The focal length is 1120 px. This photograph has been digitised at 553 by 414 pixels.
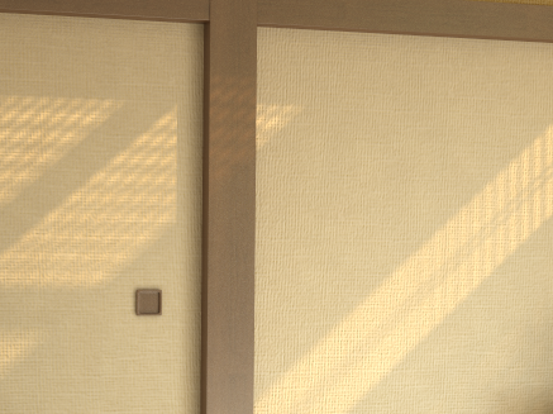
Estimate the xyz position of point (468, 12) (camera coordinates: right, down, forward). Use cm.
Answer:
(77, -79, 469)

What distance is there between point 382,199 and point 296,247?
42cm

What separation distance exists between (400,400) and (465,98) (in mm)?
1264

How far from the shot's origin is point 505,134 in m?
4.82

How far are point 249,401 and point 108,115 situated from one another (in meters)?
1.22

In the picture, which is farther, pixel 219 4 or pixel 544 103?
pixel 544 103

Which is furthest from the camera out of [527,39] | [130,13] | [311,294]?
[527,39]

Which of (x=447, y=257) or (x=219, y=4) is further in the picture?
(x=447, y=257)

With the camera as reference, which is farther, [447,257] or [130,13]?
[447,257]

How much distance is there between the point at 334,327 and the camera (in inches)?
178

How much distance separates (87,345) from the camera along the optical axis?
4.18 metres

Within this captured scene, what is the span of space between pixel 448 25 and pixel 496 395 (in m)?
1.53

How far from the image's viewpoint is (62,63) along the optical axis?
4170 mm

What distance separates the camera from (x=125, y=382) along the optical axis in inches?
166

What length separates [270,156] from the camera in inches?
175

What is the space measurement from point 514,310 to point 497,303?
8cm

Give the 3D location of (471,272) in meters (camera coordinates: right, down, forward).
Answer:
(0.79, 0.27, 4.75)

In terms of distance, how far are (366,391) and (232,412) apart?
60 centimetres

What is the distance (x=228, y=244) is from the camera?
430 centimetres

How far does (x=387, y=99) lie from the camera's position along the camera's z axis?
4.63 meters

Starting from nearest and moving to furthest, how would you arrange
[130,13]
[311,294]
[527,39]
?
[130,13] < [311,294] < [527,39]

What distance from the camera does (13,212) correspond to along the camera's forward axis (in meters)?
4.09

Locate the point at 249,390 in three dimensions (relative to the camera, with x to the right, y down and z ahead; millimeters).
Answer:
(-103, 704, 4317)
